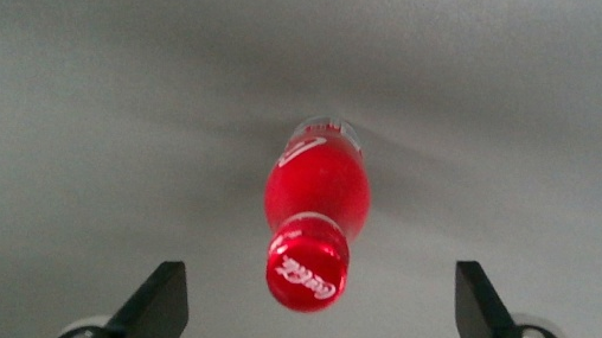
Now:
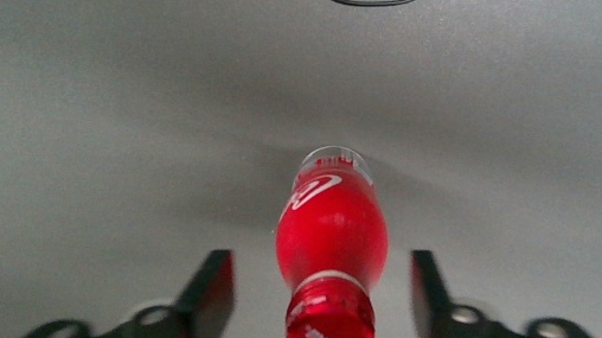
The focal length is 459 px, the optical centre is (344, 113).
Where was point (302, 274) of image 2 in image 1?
[284, 217]
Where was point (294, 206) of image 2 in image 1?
[280, 164]
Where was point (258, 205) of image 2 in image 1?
[253, 174]
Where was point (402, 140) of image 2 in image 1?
[390, 109]
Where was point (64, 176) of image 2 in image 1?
[67, 148]
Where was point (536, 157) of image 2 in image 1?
[520, 124]
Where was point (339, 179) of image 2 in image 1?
[324, 140]
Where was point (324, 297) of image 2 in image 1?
[300, 231]
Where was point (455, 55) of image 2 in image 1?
[440, 26]
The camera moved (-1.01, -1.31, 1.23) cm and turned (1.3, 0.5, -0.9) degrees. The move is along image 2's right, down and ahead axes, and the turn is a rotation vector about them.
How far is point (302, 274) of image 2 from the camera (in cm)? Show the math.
Match in image 1: (284, 217)
Lens distortion: small
Corrected for the turn = (284, 217) rotated by (-1.3, -0.5, 0.9) degrees = (278, 227)
Parallax in y = 227 - 274 = -47 px
Pixels from centre = 227 - 113 = 114 px
Depth = (focal length * move down - pixels from centre * move ahead) / parallax = (459 * (-1.31) - 114 * 1.23) / (-47) = (-601.29 - 140.22) / (-47) = -741.51 / (-47) = 15.8 cm
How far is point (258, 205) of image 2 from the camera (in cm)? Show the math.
Match in image 1: (253, 174)
Lens distortion: small
Corrected for the turn = (253, 174) rotated by (-1.3, -0.5, 0.9) degrees = (247, 183)
Parallax in y = 183 - 205 = -22 px
Pixels from centre = 183 - 113 = 70 px
Depth = (focal length * move down - pixels from centre * move ahead) / parallax = (459 * (-1.31) - 70 * 1.23) / (-22) = (-601.29 - 86.1) / (-22) = -687.39 / (-22) = 31.2 cm
